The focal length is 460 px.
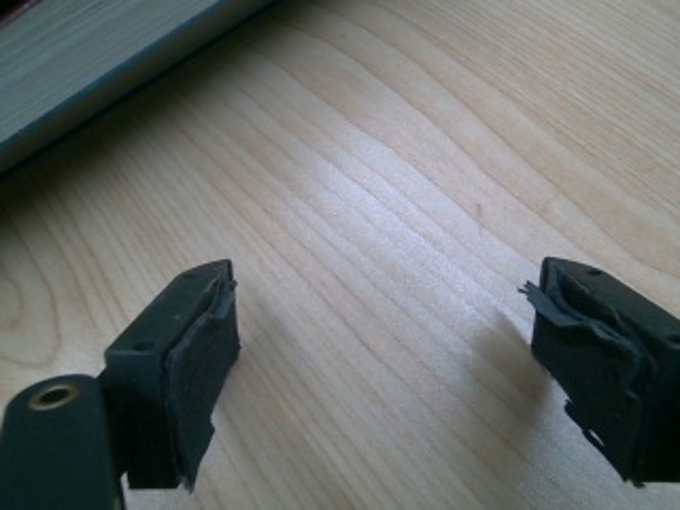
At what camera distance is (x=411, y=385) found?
103 millimetres

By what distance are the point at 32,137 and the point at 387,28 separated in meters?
0.111

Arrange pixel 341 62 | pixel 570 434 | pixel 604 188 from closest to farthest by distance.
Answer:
pixel 570 434, pixel 604 188, pixel 341 62

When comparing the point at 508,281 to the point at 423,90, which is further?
the point at 423,90

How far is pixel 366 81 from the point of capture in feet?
0.471

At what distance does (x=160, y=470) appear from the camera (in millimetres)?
63

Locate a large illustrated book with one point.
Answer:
(26,86)

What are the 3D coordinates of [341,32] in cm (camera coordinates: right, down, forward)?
(0.0, -7.4, 15.3)

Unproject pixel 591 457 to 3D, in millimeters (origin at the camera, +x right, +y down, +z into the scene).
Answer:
(53, 43, 96)

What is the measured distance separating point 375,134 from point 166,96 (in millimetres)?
64

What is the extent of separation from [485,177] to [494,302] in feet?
0.122

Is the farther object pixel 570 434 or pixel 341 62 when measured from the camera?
pixel 341 62

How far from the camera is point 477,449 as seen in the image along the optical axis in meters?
0.097

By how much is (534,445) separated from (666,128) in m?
0.104

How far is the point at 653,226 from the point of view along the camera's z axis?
0.398 feet

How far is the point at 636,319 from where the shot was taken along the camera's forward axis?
0.212ft

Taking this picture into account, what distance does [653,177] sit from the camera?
128mm

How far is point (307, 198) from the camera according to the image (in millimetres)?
124
